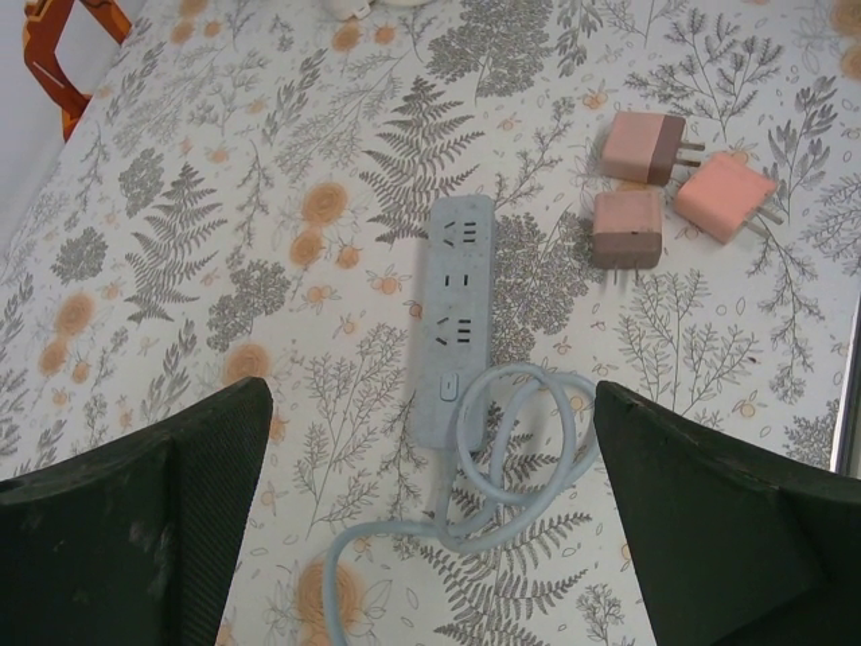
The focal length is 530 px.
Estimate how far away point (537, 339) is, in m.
0.351
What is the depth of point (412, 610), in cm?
32.0
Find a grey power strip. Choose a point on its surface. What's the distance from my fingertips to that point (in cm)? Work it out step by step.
Where the fingertips would meet: at (429, 390), depth ≈ 14.9 cm
Grey power strip: at (462, 225), depth ≈ 36.2 cm
Ahead = object depth - fingertip depth = 36.2 - 14.9 = 21.3 cm
Right of the fingertips ≈ 2.4 cm
Down from the fingertips ≈ -8.6 cm
Total distance = sqrt(ahead^2 + right^2 + down^2) = sqrt(21.3^2 + 2.4^2 + (-8.6)^2) = 23.1 cm
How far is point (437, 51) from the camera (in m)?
0.454
